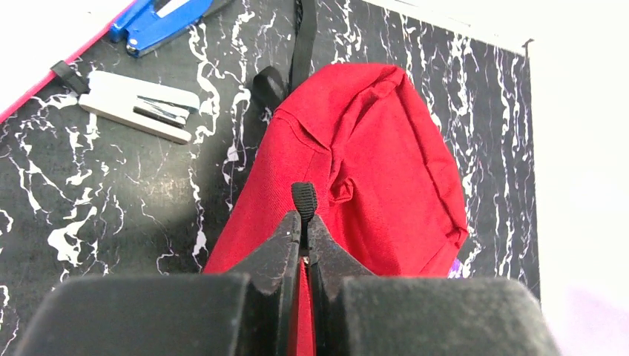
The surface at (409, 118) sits 0.345m from the camera.
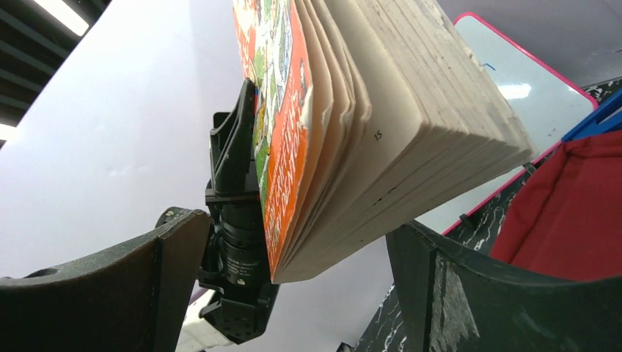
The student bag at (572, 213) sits 0.399m from the camera.
